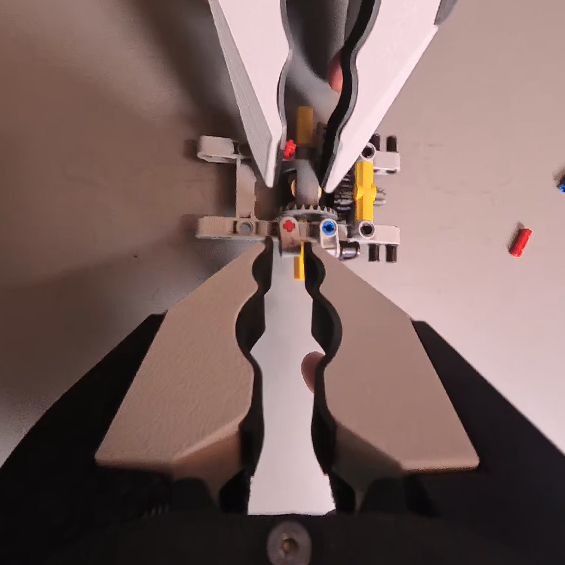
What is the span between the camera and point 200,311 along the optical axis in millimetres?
98

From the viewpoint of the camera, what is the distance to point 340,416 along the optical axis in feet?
0.233

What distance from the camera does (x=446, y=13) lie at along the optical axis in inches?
4.46

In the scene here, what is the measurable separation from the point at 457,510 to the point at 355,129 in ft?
0.377

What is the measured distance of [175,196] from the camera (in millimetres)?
166

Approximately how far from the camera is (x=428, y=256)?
188 millimetres

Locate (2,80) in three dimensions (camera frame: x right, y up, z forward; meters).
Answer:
(-0.109, 0.079, 0.152)

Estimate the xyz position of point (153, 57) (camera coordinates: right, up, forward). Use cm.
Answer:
(-5.4, 9.5, 16.1)

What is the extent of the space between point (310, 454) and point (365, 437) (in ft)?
0.414

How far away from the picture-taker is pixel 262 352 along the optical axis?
17.5cm

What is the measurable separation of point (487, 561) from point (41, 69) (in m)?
0.201

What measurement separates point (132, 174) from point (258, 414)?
0.416ft

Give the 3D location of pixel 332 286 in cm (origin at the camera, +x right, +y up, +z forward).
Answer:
(1.4, -0.1, 10.7)

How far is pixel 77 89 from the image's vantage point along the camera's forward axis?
0.157m

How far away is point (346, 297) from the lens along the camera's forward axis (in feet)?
0.334

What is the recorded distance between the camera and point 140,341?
3.49 inches
